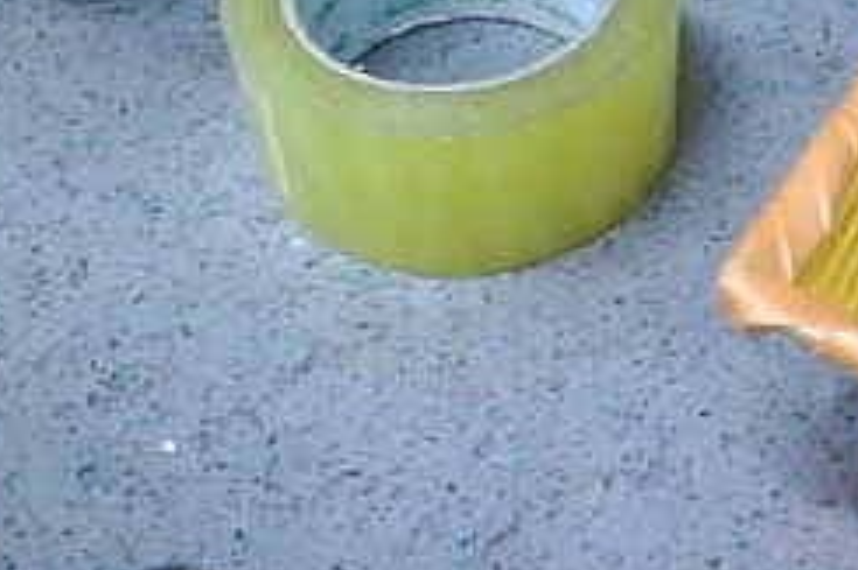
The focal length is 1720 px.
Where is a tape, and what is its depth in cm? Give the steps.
Position in the image: (506, 169)
Edge pixels: (232, 57), (677, 57)
Apparent span = 677 - 232 = 445 px
True span ≈ 10.3 cm
Distance from the camera = focal length · true span / apparent span = 1720 · 10.3 / 445 = 39.8 cm
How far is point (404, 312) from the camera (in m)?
0.407
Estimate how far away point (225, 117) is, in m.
0.454
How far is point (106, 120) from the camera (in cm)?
45.4
